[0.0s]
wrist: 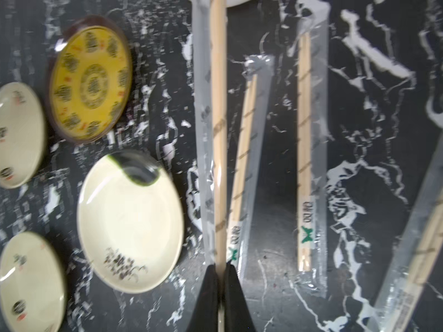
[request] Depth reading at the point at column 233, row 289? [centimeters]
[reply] Close to 7.4 cm.
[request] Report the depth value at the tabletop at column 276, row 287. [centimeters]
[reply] I'd estimate 17.1 cm.
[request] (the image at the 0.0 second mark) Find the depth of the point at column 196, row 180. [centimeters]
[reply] Roughly 20.0 cm from the viewpoint.
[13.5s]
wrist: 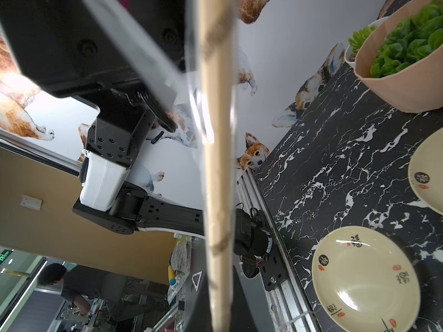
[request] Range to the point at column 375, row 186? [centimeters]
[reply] Looks like 33.5 cm.
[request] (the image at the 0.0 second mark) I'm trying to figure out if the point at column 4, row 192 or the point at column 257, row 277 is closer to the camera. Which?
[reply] The point at column 257, row 277 is closer to the camera.
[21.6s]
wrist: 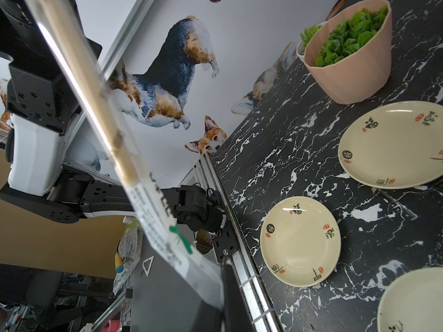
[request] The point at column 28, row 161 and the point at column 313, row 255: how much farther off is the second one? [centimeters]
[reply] 6.2 cm farther.
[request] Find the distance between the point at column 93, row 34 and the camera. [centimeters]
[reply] The point at column 93, row 34 sits about 47.0 cm away.
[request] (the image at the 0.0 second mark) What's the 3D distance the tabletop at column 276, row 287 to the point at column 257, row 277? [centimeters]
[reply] Roughly 1.8 cm.
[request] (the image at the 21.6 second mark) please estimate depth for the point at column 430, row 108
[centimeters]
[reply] 27.8 cm from the camera.
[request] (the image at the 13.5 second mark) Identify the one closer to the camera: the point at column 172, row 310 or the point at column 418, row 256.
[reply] The point at column 418, row 256, by the look of it.
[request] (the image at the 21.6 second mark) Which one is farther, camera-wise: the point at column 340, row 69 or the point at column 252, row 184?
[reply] My answer is the point at column 252, row 184.
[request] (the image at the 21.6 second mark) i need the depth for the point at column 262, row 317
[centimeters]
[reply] I'd estimate 33.4 cm.
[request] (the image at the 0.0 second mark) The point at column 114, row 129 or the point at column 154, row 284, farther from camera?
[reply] The point at column 114, row 129 is the more distant one.
